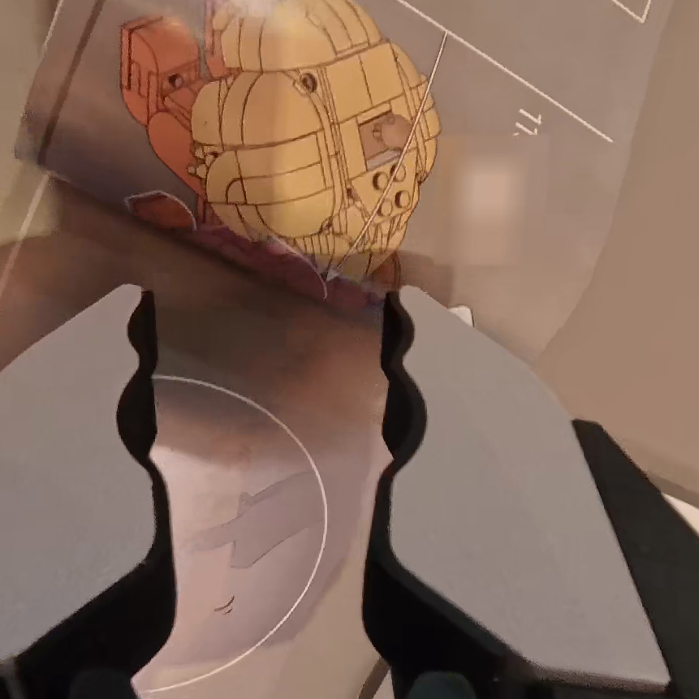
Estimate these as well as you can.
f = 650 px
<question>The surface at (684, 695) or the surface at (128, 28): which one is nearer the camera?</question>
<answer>the surface at (684, 695)</answer>
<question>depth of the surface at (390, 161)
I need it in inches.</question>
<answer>about 5 inches</answer>
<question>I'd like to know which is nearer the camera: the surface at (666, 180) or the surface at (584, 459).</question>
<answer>the surface at (584, 459)</answer>
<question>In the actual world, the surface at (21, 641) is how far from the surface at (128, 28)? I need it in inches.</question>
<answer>about 4 inches</answer>
